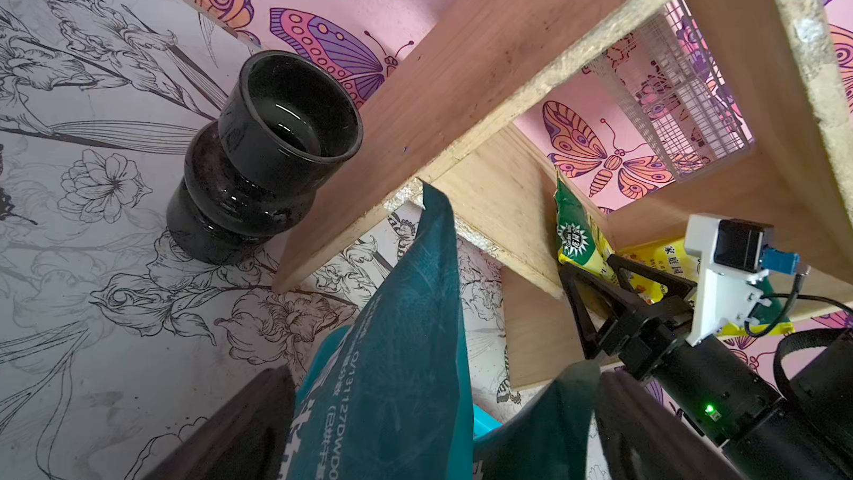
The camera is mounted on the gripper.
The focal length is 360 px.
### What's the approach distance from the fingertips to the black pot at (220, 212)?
0.169 meters

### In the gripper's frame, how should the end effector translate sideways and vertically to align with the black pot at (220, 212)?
Left: 0.169 meters, down: 0.048 meters

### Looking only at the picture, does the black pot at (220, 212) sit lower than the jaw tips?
No

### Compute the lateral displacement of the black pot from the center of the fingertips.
Left: 0.169 meters

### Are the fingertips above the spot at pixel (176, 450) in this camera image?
Yes

